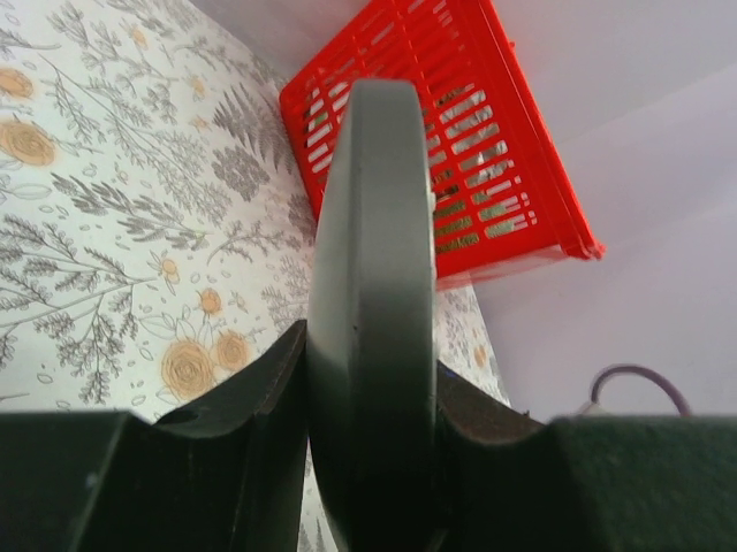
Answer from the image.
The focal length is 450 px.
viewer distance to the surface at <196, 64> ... 412 millimeters
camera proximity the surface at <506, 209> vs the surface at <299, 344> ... The surface at <299, 344>
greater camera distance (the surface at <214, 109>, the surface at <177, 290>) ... The surface at <214, 109>
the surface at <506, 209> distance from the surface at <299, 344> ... 292 millimeters
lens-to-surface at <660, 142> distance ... 835 millimeters
